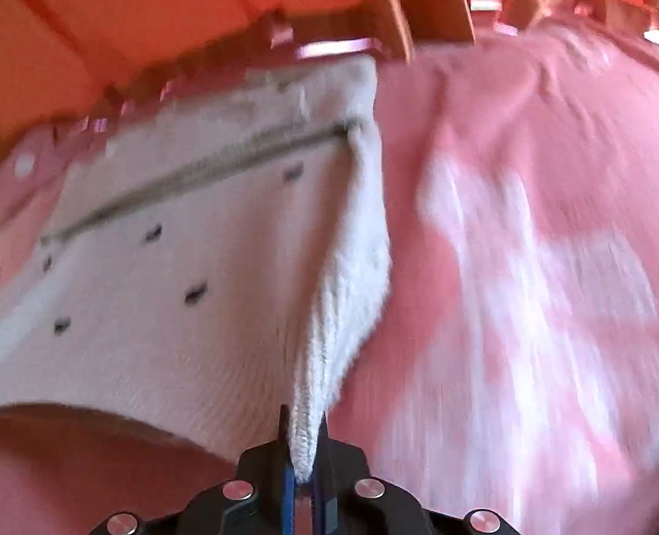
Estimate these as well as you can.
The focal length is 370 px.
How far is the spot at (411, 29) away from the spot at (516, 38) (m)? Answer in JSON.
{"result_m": 0.176}

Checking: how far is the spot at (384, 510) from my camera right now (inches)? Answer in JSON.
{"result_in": 2.5}

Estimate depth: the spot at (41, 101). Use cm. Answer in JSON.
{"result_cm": 53.0}

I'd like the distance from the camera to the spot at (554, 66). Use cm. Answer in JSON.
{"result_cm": 40.4}

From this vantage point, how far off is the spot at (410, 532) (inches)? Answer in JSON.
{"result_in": 2.2}

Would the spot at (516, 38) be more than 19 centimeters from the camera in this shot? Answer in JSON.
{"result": true}

